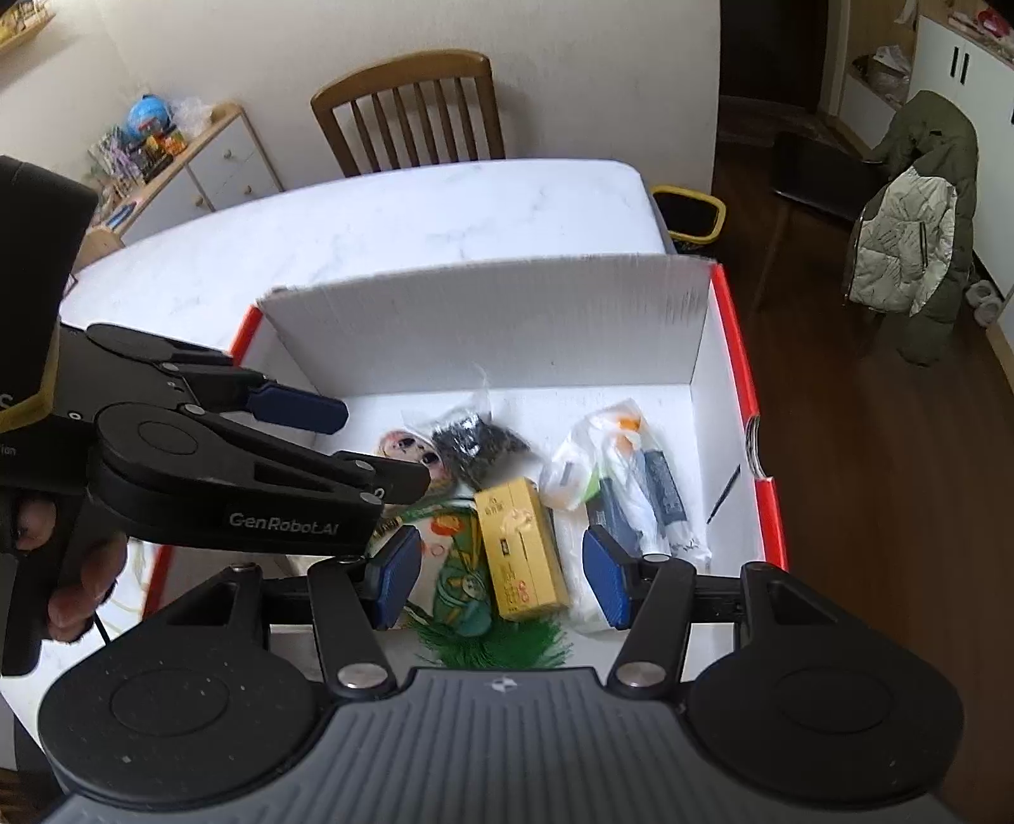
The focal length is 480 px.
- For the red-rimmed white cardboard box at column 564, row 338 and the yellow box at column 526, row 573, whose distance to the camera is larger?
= red-rimmed white cardboard box
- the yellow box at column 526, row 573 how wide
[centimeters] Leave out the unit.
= 3.7
